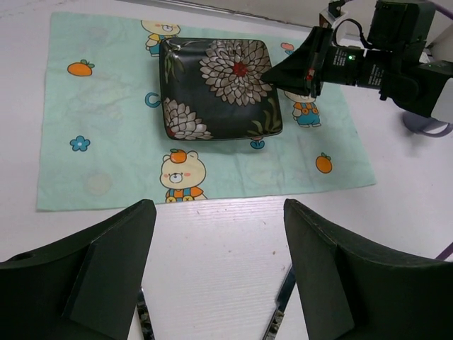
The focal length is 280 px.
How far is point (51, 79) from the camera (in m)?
0.424
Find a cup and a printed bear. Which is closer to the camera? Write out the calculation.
Cup: pixel (419, 124), depth ≈ 58.5 cm
Printed bear: pixel (182, 170), depth ≈ 42.9 cm
Compare the depths: 42.9 < 58.5
Answer: printed bear
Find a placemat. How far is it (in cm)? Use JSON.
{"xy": [109, 156], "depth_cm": 40.5}
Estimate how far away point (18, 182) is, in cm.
35.9
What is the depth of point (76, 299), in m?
0.073
